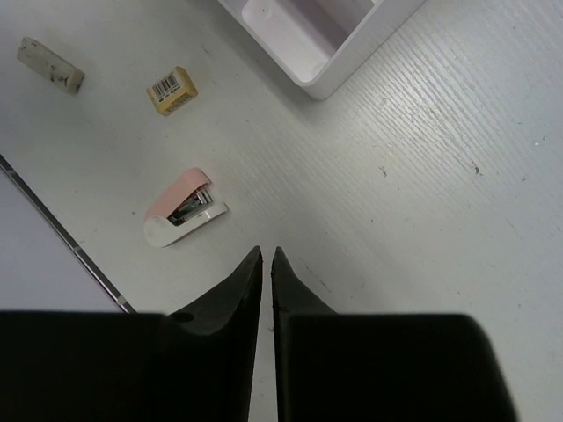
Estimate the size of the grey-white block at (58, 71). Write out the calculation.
Physical size ≈ 5.7 cm
Edges: (20, 45), (79, 86)
Size in the image = √((79 - 20)² + (86 - 45)²) = 72 px
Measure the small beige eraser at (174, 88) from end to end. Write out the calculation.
Physical size ≈ 3.5 cm
Edges: (152, 103), (190, 78)
Size in the image = √((190 - 152)² + (103 - 78)²) = 45 px
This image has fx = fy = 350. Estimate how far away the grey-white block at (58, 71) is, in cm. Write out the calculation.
Depth = focal length · physical size / size in the image = 350 · 5.7 / 72 = 27.7 cm
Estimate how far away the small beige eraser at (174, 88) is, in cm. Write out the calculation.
Depth = focal length · physical size / size in the image = 350 · 3.5 / 45 = 27.2 cm
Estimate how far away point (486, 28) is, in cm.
21.9
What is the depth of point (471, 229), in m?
0.243
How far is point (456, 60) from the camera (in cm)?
22.6
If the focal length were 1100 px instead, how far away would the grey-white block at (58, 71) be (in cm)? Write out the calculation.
Depth = focal length · physical size / size in the image = 1100 · 5.7 / 72 = 87.1 cm
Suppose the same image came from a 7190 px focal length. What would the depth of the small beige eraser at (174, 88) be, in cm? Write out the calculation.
Depth = focal length · physical size / size in the image = 7190 · 3.5 / 45 = 559.2 cm
